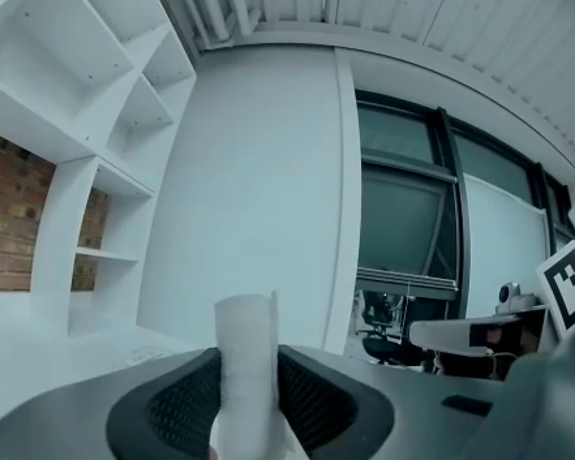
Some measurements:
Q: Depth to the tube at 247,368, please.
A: 0.081 meters.
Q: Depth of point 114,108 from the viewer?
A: 0.377 meters.
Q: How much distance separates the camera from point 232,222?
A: 0.916 meters.
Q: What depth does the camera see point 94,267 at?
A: 0.561 meters.
